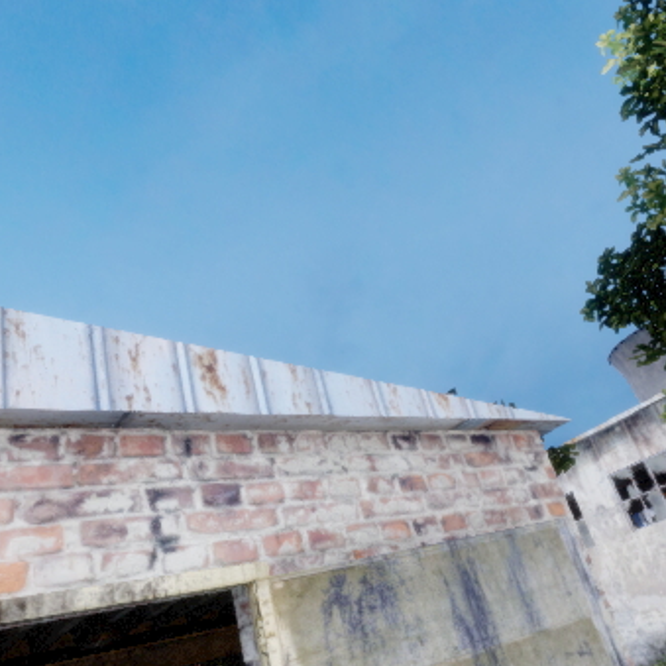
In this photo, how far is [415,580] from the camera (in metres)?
4.20

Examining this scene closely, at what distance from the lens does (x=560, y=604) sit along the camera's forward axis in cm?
455

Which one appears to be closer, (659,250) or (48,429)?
(48,429)

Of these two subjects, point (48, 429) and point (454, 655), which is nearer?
point (48, 429)

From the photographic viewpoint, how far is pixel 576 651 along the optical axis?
4381 millimetres

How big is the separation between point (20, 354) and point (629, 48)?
33.0ft

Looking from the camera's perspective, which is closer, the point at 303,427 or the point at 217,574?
the point at 217,574

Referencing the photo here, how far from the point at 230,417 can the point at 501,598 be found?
7.66 feet

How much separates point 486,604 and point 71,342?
3.26 meters

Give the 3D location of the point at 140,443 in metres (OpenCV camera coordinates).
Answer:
(-1.19, 0.70, 3.95)

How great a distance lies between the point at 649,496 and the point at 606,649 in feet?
138

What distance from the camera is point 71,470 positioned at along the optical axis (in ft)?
11.9

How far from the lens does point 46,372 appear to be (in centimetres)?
361

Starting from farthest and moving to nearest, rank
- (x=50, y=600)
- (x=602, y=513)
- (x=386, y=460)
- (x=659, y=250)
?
(x=602, y=513)
(x=659, y=250)
(x=386, y=460)
(x=50, y=600)

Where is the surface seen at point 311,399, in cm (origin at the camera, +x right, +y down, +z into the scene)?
(-15, 51, 457)

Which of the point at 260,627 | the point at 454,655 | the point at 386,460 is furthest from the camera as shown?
the point at 386,460

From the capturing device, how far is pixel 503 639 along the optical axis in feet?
13.8

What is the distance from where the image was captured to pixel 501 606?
434 centimetres

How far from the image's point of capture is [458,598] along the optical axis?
13.9 ft

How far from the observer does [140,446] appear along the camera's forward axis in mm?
3931

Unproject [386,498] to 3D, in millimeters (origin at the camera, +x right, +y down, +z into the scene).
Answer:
(420, 1297, 4787)

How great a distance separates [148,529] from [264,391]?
3.88 ft

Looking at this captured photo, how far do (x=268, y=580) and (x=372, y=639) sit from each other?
0.77m
